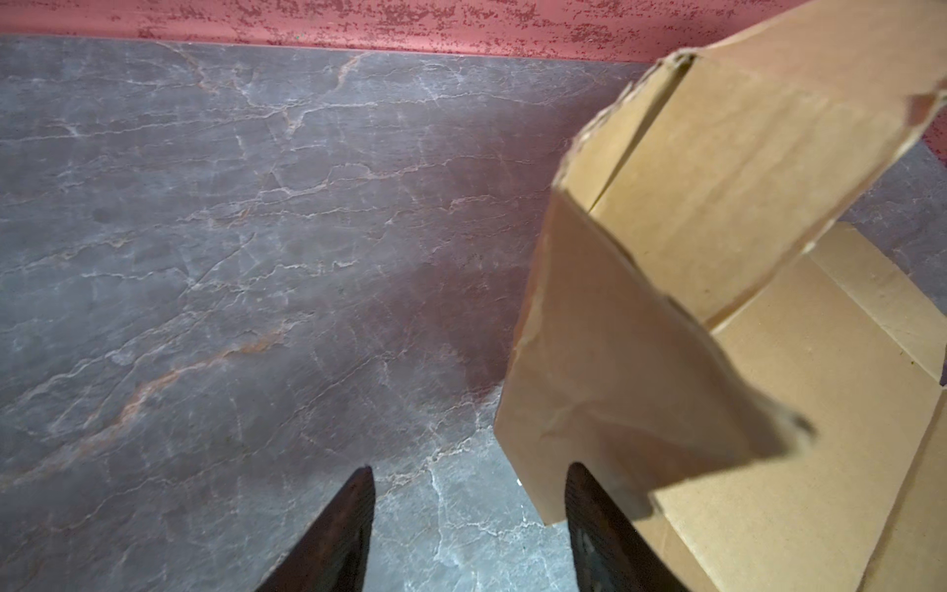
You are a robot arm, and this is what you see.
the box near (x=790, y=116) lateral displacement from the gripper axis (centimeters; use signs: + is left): -7.0
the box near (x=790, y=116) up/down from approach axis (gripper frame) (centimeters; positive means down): -8.8
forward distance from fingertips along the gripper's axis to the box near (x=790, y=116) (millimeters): 19
